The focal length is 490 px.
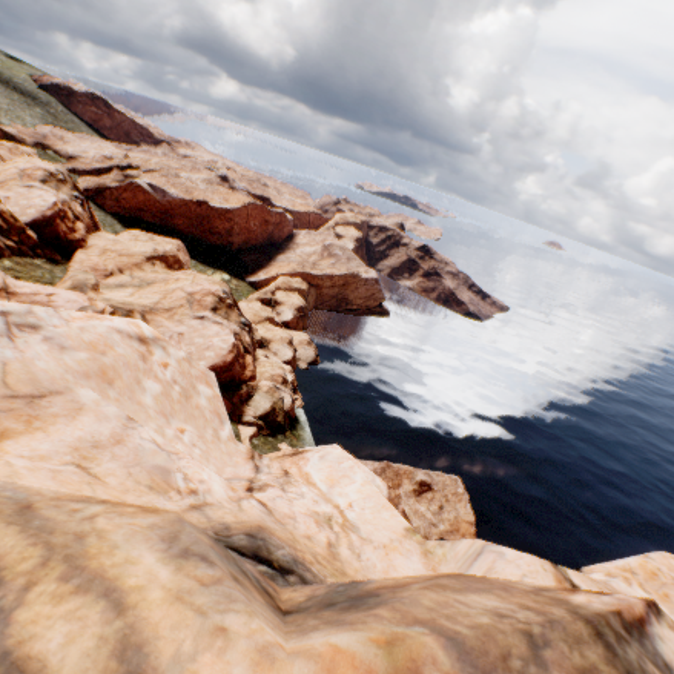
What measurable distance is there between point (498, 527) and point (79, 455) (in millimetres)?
45193

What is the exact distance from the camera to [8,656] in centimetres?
332

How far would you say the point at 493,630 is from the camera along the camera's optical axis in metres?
4.51

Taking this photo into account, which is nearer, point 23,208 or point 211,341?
point 211,341

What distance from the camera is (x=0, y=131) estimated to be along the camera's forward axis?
66481 mm

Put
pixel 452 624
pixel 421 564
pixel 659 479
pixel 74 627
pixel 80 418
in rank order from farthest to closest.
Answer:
pixel 659 479 → pixel 421 564 → pixel 80 418 → pixel 452 624 → pixel 74 627

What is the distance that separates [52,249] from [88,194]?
23659mm

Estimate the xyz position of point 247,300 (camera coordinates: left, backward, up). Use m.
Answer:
(12.84, -69.55, 4.83)

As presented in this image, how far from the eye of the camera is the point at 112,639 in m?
3.61

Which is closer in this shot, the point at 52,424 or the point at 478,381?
the point at 52,424

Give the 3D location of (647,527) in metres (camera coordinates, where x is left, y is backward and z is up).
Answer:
(-34.04, -55.58, -21.42)

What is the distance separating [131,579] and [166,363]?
37.8 feet

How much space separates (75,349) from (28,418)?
3.54 metres

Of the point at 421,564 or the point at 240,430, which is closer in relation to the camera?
the point at 421,564

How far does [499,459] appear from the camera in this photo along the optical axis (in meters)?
58.3

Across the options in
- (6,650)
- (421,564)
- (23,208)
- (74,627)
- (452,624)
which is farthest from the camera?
(23,208)

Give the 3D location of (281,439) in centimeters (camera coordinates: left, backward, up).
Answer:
(527, -4467, -977)

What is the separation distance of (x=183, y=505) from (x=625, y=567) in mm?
13284

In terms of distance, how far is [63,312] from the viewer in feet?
44.1

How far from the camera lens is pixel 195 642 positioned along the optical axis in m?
3.71

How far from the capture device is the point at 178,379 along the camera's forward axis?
49.7 ft

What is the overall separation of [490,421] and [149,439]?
62.0 meters

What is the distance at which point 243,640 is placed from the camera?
149 inches
